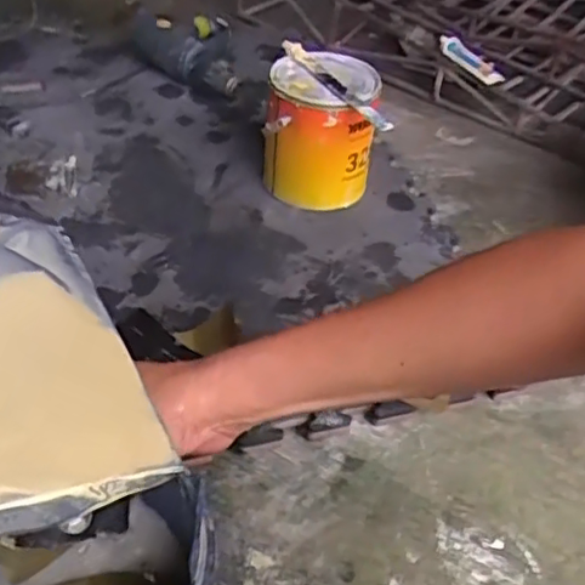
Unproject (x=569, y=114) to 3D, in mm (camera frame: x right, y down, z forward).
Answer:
(501, -319, 1337)

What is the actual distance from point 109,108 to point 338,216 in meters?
0.472

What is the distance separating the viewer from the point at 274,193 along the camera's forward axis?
112.8 cm

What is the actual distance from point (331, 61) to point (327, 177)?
0.535 ft

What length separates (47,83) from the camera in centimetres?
133.8

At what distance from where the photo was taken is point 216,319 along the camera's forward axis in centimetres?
87.4

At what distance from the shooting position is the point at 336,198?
1.112 metres

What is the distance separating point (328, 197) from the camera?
110.6cm

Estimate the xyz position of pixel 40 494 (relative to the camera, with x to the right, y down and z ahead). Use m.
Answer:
(-0.081, 0.065, 0.231)

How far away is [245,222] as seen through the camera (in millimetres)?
1079

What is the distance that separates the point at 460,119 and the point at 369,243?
0.439 meters

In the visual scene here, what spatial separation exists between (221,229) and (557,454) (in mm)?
546

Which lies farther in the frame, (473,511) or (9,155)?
(9,155)

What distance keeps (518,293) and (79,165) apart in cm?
91.7

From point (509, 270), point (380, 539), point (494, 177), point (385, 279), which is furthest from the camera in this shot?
point (494, 177)

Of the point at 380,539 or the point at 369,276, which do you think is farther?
the point at 369,276

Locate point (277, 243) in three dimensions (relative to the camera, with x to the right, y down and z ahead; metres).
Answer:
(-0.021, -0.068, 1.036)

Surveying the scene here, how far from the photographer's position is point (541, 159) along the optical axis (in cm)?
132.5

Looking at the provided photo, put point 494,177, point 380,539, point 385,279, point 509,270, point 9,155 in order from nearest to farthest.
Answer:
point 509,270
point 380,539
point 385,279
point 9,155
point 494,177

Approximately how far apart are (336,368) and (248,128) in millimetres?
911

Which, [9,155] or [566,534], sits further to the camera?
[9,155]

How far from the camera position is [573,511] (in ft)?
2.495

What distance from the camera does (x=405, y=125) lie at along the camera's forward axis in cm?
138.7
